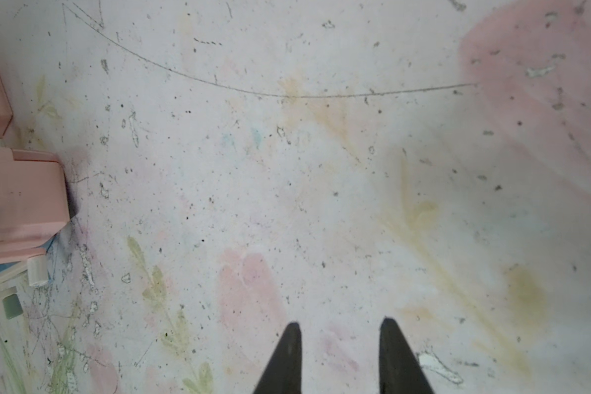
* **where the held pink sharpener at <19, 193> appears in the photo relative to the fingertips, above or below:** Above
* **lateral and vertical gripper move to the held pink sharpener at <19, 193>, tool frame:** Left by 240 mm, down by 51 mm
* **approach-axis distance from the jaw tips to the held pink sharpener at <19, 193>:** 146 mm
